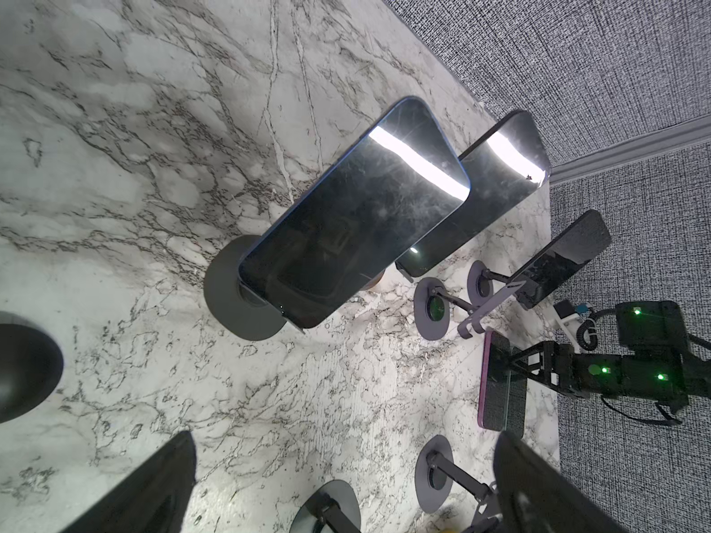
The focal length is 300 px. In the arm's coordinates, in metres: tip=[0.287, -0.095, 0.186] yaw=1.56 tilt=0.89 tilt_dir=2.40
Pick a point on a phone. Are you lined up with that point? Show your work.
Phone: at (394, 185)
Going straight down, the gripper lands at: (195, 374)
Error right in the picture ≈ 0.065 m
Error up in the picture ≈ 0.108 m
Picture right, in the arm's axes = (cos(yaw), sin(yaw)) = (cos(1.56), sin(1.56)) = (0.011, 1.000)
Picture up, in the arm's axes = (-sin(yaw), cos(yaw)) = (-1.000, 0.011)
Move = error right × picture right + error up × picture up = 0.065 × (0.011, 1.000) + 0.108 × (-1.000, 0.011) = (-0.107, 0.066) m
New position = tip + move = (0.287, -0.095) + (-0.107, 0.066) = (0.180, -0.029) m
Length of the move = √((-0.107)² + 0.066²) = 0.126 m
Lined up (within 0.02 m)? 0.126 ≥ 0.02, so no
